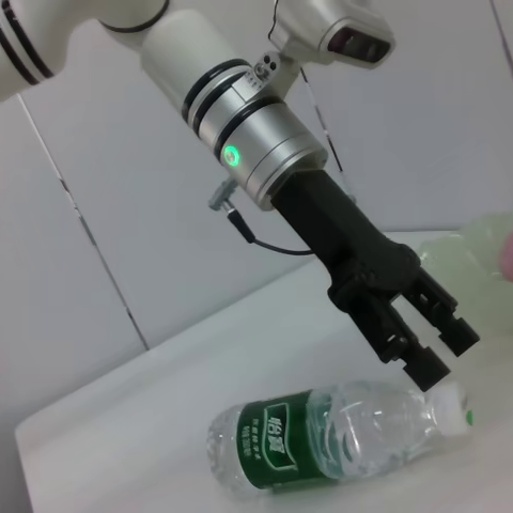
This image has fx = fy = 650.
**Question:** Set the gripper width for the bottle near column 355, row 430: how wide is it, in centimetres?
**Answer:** 5.7cm.

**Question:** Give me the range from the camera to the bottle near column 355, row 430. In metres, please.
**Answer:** 0.403m.

